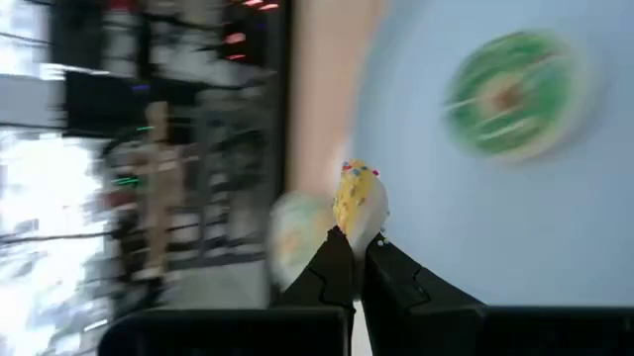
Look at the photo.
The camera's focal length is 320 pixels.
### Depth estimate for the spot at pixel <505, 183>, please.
Somewhere near 13.8 centimetres.

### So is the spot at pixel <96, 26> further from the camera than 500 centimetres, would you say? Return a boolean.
false

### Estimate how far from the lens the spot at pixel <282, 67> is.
Looks like 32.6 centimetres.

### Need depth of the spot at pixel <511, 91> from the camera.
The camera is 12.2 centimetres from the spot at pixel <511, 91>.

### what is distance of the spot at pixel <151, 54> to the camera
About 201.7 centimetres.

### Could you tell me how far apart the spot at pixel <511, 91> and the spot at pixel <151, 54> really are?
Close to 234.2 centimetres.

